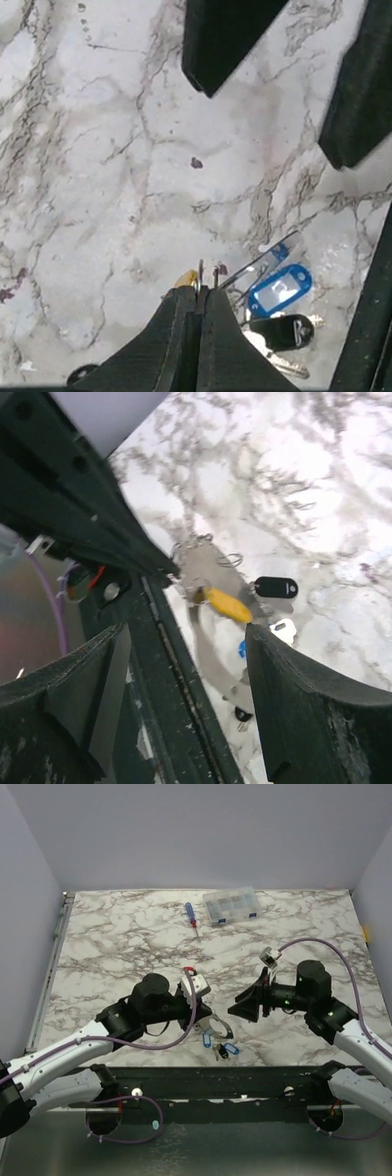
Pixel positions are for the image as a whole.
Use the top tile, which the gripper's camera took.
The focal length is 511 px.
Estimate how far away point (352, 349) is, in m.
0.334
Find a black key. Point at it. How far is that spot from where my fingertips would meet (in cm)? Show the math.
Where the fingertips would meet: pixel (199, 302), depth ≈ 14.9 cm
Black key: pixel (282, 332), depth ≈ 32.4 cm
Forward = object depth − fingertip depth = 32.4 − 14.9 = 17.5 cm
Right of the fingertips ≈ 4.5 cm
Down from the fingertips ≈ 4.2 cm
Straight-line distance = √(forward² + right² + down²) = √(17.5² + 4.5² + 4.2²) = 18.6 cm
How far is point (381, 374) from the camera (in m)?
0.332
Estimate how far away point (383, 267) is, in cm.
35.6
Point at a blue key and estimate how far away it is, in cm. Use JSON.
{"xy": [278, 288], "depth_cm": 33.8}
